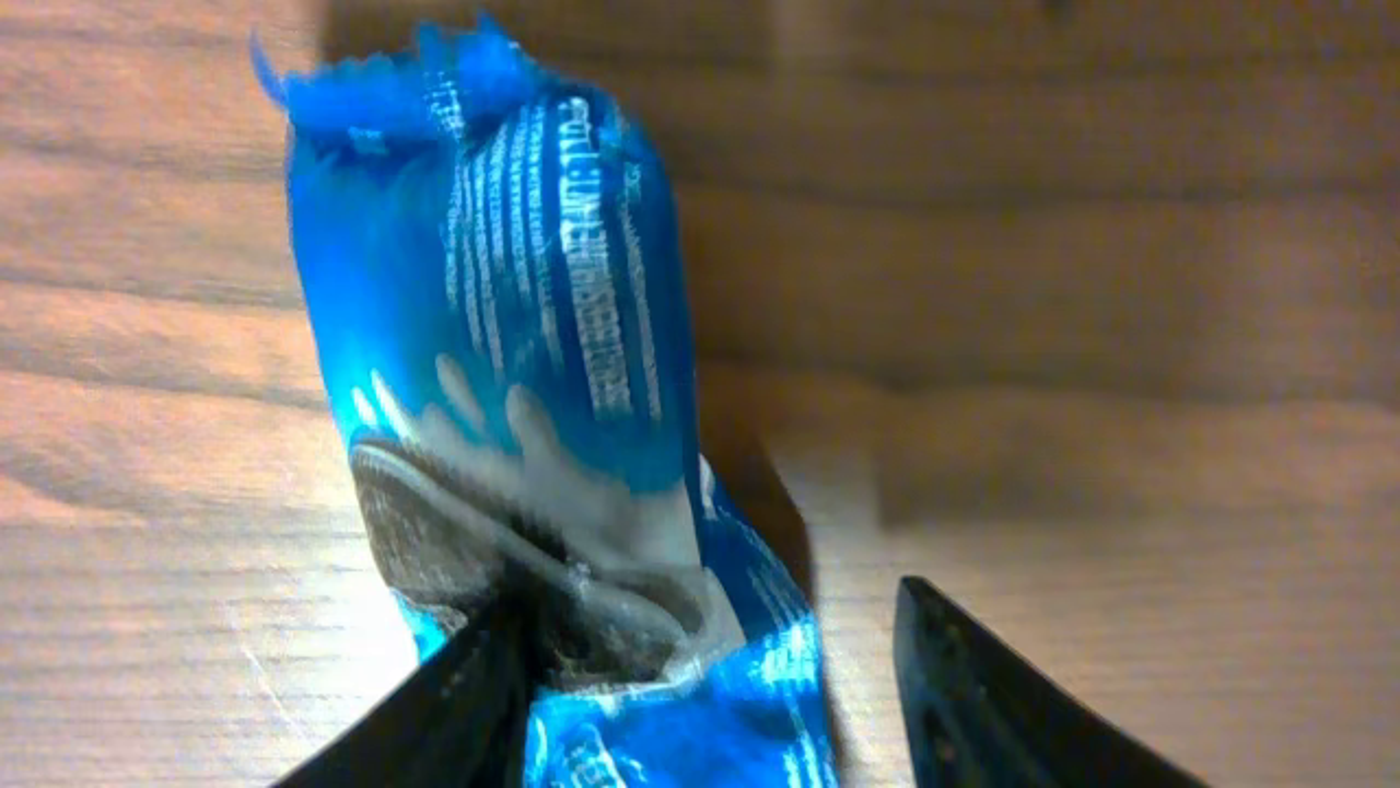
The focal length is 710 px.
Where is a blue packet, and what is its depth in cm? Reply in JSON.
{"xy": [484, 211], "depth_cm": 7.4}
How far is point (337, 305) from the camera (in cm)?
8.0
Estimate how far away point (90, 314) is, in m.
0.104
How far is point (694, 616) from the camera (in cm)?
8.6
